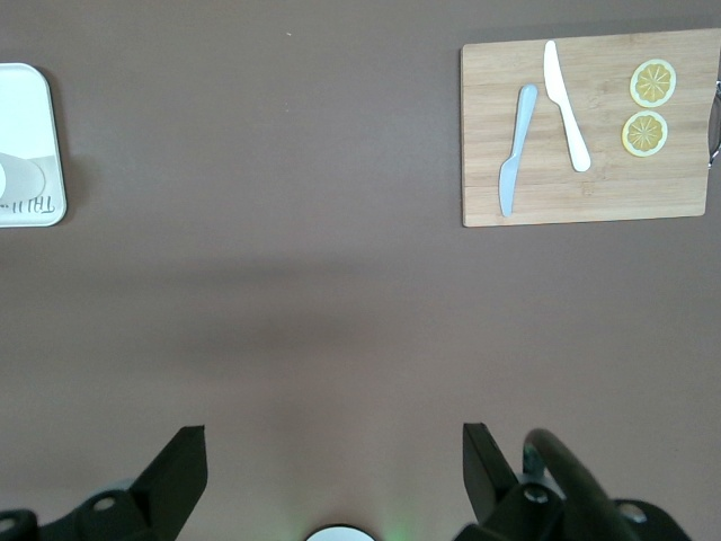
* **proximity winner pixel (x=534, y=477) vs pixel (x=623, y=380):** Pixel (x=534, y=477)
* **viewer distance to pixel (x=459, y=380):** 0.658 metres
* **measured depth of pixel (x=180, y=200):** 0.624 metres
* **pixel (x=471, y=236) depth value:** 0.620 metres
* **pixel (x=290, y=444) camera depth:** 0.686 metres
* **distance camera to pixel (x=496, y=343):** 0.646 metres
